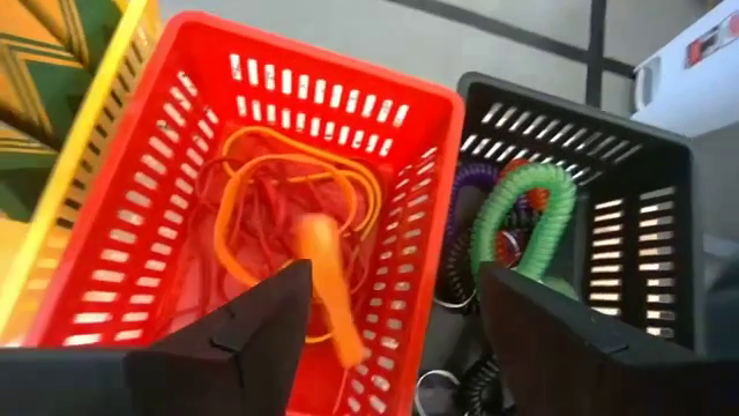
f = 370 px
[INFO] fingertips to the red basket seen at column 249, row 190: Left by 0.066 m; up by 0.002 m; forward by 0.073 m
